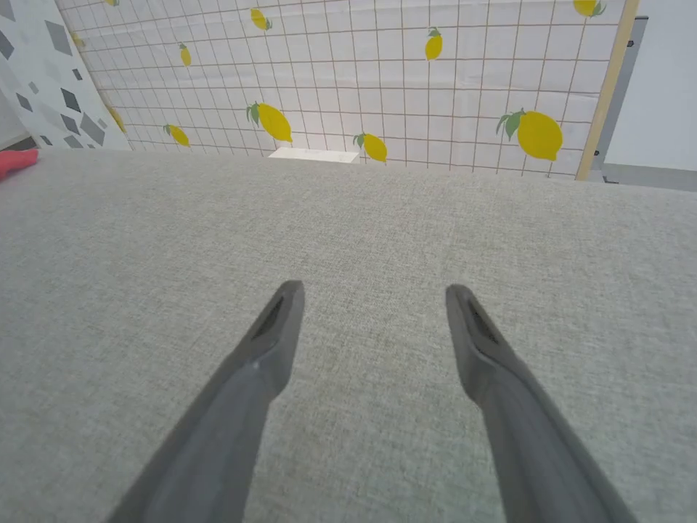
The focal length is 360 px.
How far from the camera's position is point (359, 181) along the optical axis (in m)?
0.261

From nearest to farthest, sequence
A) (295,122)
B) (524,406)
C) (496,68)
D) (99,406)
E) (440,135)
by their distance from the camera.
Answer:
(524,406) < (99,406) < (496,68) < (440,135) < (295,122)

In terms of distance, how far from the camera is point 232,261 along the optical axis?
0.195 metres

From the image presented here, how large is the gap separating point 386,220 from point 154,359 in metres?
0.137

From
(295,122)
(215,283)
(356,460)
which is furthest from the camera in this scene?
(295,122)

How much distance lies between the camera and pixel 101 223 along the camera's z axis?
247 mm

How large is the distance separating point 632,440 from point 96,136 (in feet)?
4.812

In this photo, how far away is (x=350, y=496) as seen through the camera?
0.339ft

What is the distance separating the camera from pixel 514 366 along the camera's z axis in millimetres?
78

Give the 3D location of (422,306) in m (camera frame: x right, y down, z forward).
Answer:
(0.033, 0.020, 0.155)

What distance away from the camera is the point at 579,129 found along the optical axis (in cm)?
61.4

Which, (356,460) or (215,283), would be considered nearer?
(356,460)

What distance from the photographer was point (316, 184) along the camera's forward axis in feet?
0.857

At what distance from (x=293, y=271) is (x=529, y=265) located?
11.6 centimetres

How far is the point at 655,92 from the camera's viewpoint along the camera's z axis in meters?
0.671

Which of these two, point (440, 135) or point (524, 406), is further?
point (440, 135)

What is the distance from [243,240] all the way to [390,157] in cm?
65.2

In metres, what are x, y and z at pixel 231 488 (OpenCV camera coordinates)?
(-0.020, 0.040, 0.063)

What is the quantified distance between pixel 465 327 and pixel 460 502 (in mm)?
52

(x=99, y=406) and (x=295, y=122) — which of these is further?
(x=295, y=122)

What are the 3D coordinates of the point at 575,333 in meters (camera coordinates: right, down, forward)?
(0.089, 0.028, 0.136)

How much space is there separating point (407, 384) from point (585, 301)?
8.7cm

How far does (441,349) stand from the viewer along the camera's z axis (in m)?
0.137
